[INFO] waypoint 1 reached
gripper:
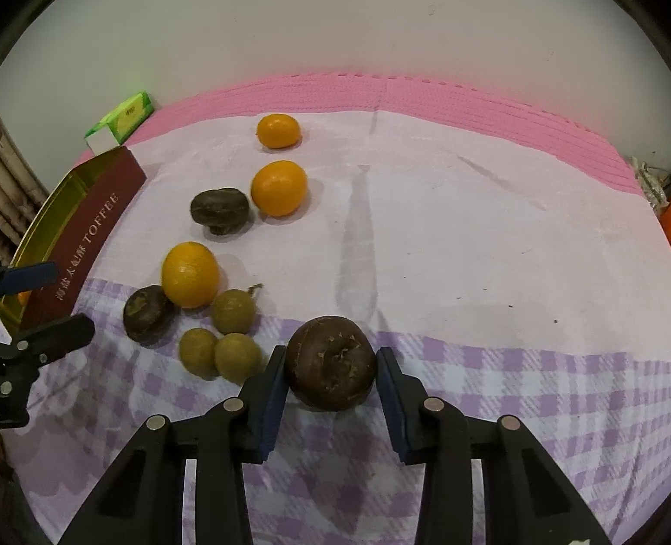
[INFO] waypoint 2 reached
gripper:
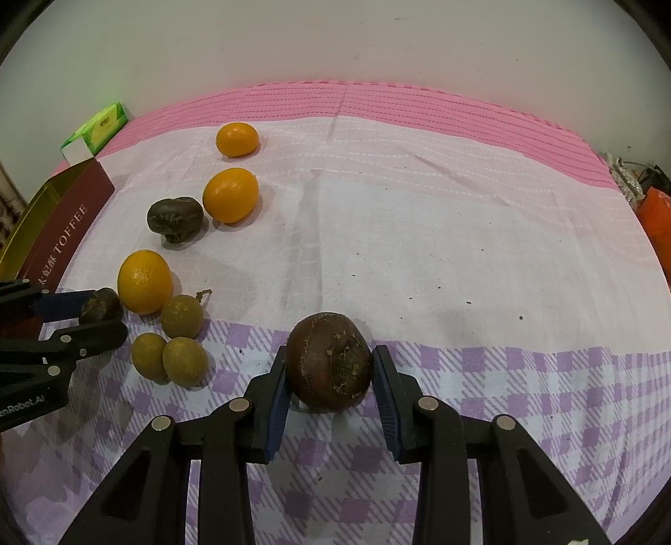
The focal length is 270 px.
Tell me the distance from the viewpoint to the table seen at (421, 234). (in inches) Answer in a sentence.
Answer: From the lens, the table seen at (421, 234) is about 6.6 in away.
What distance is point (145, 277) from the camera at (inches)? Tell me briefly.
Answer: The depth of point (145, 277) is 4.7 in.
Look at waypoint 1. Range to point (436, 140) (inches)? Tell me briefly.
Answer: The range from the camera to point (436, 140) is 8.9 in.
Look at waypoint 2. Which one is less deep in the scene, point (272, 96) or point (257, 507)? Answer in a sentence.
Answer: Of point (272, 96) and point (257, 507), the lower depth value goes to point (257, 507).
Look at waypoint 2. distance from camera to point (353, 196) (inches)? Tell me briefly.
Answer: The camera is separated from point (353, 196) by 7.3 in.
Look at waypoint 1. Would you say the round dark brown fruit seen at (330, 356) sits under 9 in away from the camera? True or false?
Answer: True.
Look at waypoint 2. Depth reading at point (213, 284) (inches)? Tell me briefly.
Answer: The camera sees point (213, 284) at a depth of 5.9 in.
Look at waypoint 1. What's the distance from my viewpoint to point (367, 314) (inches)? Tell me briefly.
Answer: The scene depth at point (367, 314) is 5.5 in.
